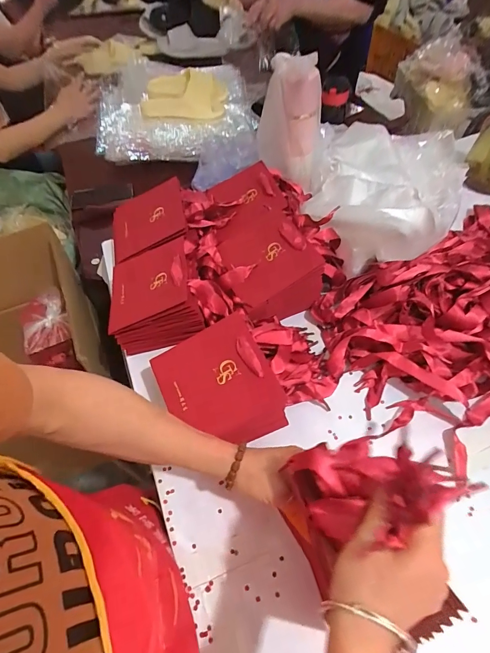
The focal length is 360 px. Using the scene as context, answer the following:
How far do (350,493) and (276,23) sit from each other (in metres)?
1.639

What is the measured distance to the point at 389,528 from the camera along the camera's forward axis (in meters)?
0.234

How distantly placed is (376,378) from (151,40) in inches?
76.68

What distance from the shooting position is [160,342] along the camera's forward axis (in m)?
0.570

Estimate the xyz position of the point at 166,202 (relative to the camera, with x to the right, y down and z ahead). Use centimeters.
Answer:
(-14.3, -22.6, 64.7)

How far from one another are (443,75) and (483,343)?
7.305 feet

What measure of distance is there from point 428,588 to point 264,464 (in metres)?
0.167

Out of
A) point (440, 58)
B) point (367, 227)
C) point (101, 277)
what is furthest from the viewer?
point (440, 58)

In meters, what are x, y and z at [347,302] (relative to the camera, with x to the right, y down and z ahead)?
(0.162, -0.038, 0.565)

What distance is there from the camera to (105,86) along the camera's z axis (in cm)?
130.2

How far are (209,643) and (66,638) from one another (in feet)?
0.970

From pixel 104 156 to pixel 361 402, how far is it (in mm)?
1026

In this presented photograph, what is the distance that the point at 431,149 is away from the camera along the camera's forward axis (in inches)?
29.51

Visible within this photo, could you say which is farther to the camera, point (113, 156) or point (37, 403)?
point (113, 156)

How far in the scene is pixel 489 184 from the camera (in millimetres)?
795

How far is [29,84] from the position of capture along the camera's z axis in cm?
148.8

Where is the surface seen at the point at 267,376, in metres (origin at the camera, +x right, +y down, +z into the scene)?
(0.027, 0.061, 0.441)

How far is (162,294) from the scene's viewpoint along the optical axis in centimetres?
54.6

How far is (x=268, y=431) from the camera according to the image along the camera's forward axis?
0.485 m

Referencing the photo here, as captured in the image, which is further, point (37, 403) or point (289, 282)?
point (289, 282)

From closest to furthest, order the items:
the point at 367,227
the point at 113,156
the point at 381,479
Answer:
the point at 381,479, the point at 367,227, the point at 113,156

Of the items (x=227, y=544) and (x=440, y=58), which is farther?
(x=440, y=58)

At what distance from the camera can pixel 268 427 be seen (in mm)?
481
